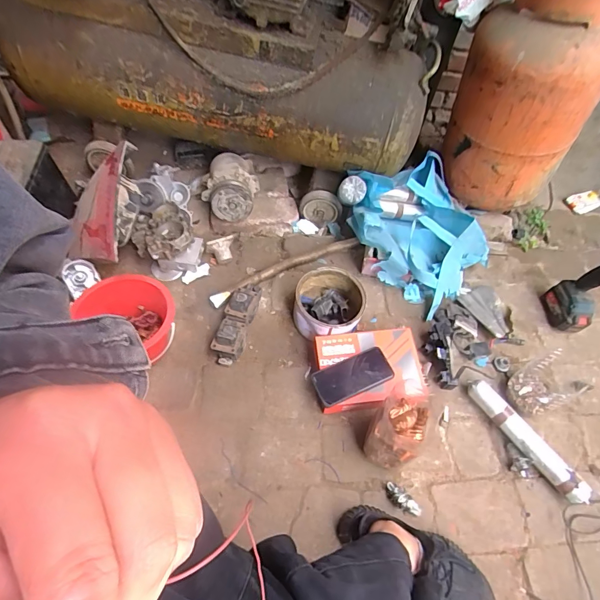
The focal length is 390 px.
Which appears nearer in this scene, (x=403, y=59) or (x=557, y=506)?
(x=557, y=506)

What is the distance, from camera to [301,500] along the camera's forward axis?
0.703 m

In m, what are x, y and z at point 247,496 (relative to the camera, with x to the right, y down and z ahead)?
(-0.095, 0.358, 0.709)

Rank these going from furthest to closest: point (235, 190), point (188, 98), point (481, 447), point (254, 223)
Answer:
1. point (254, 223)
2. point (235, 190)
3. point (188, 98)
4. point (481, 447)

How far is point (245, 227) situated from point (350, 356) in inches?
17.53

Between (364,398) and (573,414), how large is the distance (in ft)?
1.515

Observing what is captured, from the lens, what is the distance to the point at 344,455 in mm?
746

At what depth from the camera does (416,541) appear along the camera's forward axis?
59.1cm

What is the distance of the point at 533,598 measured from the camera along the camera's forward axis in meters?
0.634

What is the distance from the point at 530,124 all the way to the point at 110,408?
1037mm

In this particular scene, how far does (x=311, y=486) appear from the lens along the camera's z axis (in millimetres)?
714

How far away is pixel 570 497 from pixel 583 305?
0.436 metres

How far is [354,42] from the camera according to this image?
85.5 cm

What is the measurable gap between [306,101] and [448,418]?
0.724m

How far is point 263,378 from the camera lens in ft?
2.704

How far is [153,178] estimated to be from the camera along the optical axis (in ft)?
3.080

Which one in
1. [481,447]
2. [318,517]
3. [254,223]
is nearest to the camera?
[318,517]

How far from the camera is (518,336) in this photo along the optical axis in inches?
35.82

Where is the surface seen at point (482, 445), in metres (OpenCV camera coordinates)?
(0.367, 0.292, 0.768)

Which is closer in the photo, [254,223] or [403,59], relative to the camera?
[403,59]

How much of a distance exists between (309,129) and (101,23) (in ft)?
1.449

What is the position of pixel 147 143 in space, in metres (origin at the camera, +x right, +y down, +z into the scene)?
(-0.435, -0.449, 1.148)
